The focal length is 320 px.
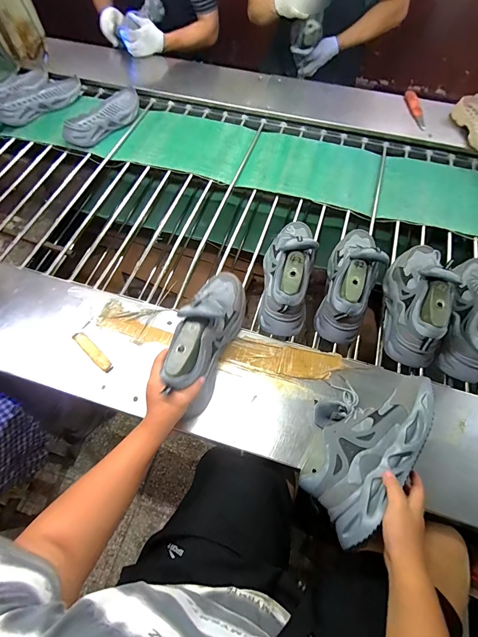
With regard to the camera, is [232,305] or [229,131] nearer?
[232,305]

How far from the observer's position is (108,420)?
136.3cm

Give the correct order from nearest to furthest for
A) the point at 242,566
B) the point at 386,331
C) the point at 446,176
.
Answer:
1. the point at 242,566
2. the point at 386,331
3. the point at 446,176

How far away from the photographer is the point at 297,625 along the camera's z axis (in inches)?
18.33

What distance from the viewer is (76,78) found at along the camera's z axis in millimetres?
1251

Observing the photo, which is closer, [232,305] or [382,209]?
[232,305]

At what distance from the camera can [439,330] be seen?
24.54 inches

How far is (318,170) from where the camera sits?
106.1 cm

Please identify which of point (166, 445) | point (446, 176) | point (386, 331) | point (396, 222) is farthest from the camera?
point (166, 445)

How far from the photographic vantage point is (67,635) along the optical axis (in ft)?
0.697

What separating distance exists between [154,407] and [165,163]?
0.912 meters

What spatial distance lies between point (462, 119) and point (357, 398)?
112.5cm

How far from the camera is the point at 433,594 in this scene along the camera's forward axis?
383 millimetres

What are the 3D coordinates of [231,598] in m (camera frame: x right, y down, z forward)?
(-0.011, 0.414, 0.470)

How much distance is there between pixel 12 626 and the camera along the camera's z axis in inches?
8.24

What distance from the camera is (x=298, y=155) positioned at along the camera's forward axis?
1.099m

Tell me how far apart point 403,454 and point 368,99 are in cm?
131.0

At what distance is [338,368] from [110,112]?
1.209m

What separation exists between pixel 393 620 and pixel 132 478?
0.384 metres

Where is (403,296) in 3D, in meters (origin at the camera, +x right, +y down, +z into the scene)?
(0.376, -0.050, 0.730)

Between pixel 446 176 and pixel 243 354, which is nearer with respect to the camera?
pixel 243 354

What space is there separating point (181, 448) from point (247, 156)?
1141 millimetres

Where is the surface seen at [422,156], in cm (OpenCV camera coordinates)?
(63.6, -56.3, 110.4)
